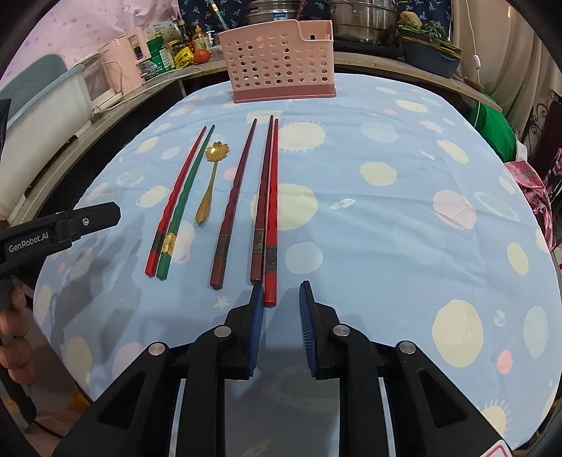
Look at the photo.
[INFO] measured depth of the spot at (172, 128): 31.5 cm
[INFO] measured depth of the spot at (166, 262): 15.0 cm
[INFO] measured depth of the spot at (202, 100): 39.7 cm
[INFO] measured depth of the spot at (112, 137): 44.0 cm
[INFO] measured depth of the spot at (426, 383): 4.8 cm
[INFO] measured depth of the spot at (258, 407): 9.1 cm
